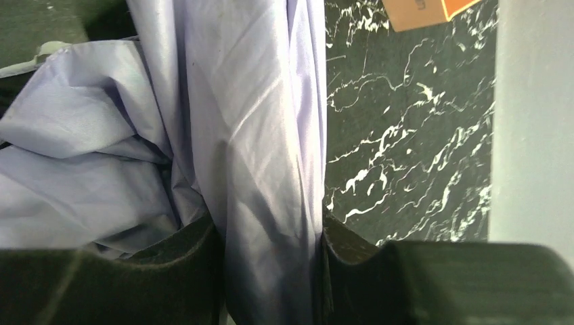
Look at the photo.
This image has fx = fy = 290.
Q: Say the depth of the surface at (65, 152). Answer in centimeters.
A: 9.6
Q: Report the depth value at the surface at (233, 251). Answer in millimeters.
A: 90
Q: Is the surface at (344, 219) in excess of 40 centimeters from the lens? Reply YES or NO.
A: NO.
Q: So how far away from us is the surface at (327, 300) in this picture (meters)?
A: 0.075
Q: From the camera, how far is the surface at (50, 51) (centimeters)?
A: 10.5
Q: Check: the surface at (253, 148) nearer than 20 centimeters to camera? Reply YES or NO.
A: YES.
